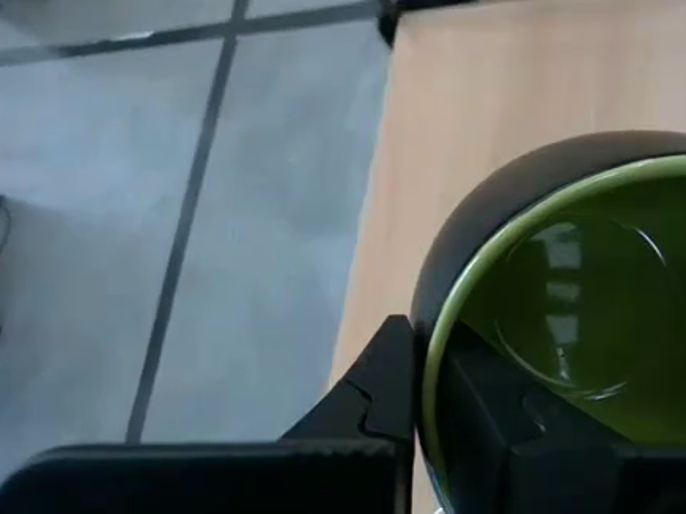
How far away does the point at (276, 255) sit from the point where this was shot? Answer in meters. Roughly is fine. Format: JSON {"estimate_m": 1.60}
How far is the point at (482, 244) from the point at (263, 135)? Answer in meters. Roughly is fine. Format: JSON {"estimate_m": 1.71}
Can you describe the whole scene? A dark-coloured vessel with a shiny green interior sits at the right, with a black gripper's fingers on either side of its rim. Beneath it is a light wood surface, and to the left is a floor of grey-blue tiles with dark grout lines.
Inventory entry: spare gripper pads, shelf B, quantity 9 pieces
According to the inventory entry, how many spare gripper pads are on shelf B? 9 pieces
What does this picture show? A black gripper is holding the rim of a round vessel with a glossy green inside and a dark outside, above a light wood surface.
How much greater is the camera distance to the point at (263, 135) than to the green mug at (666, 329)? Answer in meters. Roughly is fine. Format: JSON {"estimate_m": 1.58}
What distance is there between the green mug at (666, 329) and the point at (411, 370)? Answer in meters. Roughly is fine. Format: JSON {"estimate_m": 0.10}
